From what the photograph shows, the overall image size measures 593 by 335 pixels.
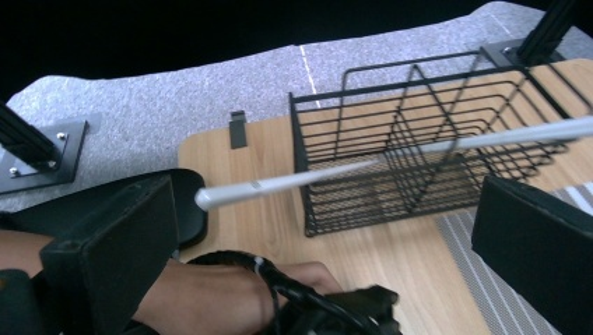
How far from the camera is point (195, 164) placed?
1.229 feet

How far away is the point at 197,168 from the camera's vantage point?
1.217ft

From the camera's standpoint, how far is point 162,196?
7.6 cm

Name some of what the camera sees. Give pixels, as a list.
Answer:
- wire basket [301, 168]

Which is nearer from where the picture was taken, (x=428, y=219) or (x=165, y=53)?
(x=428, y=219)

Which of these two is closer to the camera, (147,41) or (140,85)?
(147,41)

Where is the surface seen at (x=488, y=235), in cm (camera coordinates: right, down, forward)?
(5.0, 1.8, 7.9)

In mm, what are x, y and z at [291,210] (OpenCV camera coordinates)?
(-5, 47, 335)

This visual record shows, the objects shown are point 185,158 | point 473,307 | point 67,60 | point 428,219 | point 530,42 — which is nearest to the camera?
point 473,307

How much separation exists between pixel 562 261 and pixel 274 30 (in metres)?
1.17

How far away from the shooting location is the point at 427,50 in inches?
55.41

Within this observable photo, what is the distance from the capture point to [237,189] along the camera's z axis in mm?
138

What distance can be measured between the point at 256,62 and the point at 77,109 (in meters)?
0.82

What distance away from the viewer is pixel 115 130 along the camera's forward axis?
125.3cm

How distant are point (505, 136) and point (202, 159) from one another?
0.32 meters

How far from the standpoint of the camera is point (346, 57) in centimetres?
140.9

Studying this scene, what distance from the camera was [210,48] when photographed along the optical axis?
1107 millimetres

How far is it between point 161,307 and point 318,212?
6.92 inches
